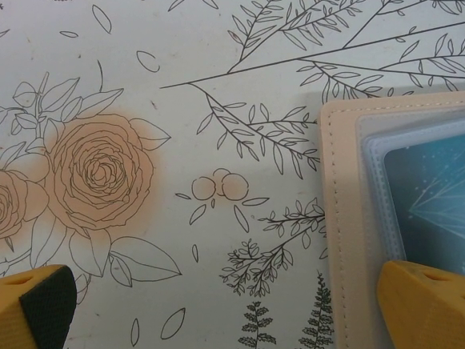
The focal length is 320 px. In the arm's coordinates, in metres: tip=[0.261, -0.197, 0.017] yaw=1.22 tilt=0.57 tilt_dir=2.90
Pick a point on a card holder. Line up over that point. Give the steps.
Card holder: pixel (338, 210)
Going straight down, the gripper lands at: (228, 270)
Gap right in the image ≈ 0.037 m
Gap up in the image ≈ 0.020 m
Image right, in the arm's axes = (cos(yaw), sin(yaw)) = (cos(1.22), sin(1.22)) = (0.344, 0.939)
Image up, in the arm's axes = (-sin(yaw), cos(yaw)) = (-0.939, 0.344)
Move = gap right × image right + gap up × image up = 0.037 × (0.344, 0.939) + 0.020 × (-0.939, 0.344) = (-0.006, 0.042) m
New position = tip + move = (0.261, -0.197) + (-0.006, 0.042) = (0.255, -0.155) m
Length of the move = √((-0.006)² + 0.042²) = 0.042 m
Lined up before moving (within 0.02 m)? 0.042 ≥ 0.02, so no
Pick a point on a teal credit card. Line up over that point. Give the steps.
Teal credit card: pixel (438, 202)
Going straight down, the gripper lands at: (228, 270)
Gap right in the image ≈ 0.062 m
Gap up in the image ≈ 0.022 m
Image right, in the arm's axes = (cos(yaw), sin(yaw)) = (cos(1.22), sin(1.22)) = (0.344, 0.939)
Image up, in the arm's axes = (-sin(yaw), cos(yaw)) = (-0.939, 0.344)
Move = gap right × image right + gap up × image up = 0.062 × (0.344, 0.939) + 0.022 × (-0.939, 0.344) = (0.001, 0.066) m
New position = tip + move = (0.261, -0.197) + (0.001, 0.066) = (0.262, -0.131) m
Length of the move = √(0.001² + 0.066²) = 0.066 m
Lined up before moving (within 0.02 m)? 0.066 ≥ 0.02, so no
